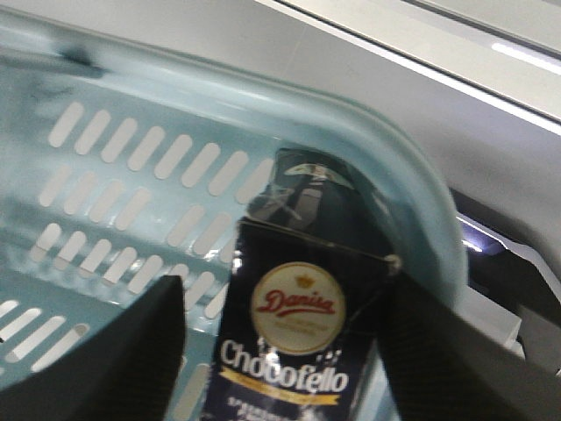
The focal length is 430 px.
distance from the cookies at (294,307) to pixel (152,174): 7.9 inches
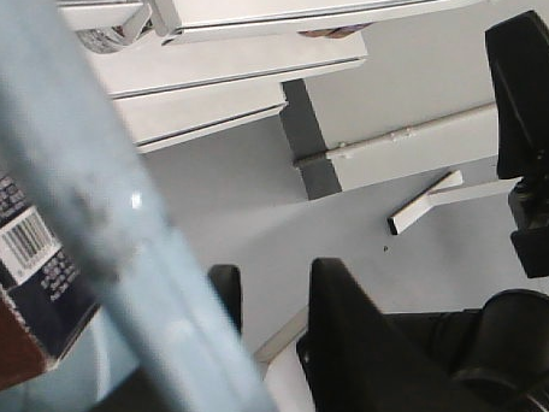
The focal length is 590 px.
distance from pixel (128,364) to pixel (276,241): 50.1 inches
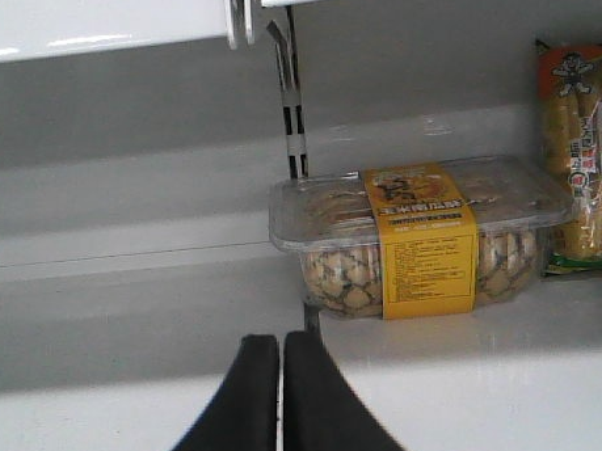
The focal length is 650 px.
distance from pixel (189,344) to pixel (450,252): 9.0 inches
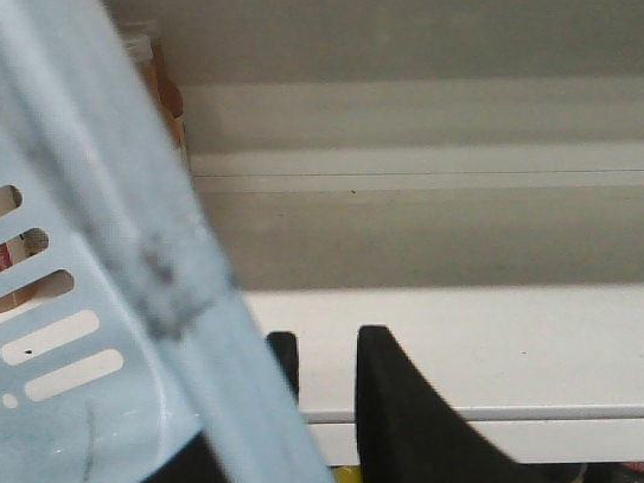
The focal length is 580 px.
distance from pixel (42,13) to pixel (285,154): 23.3 inches
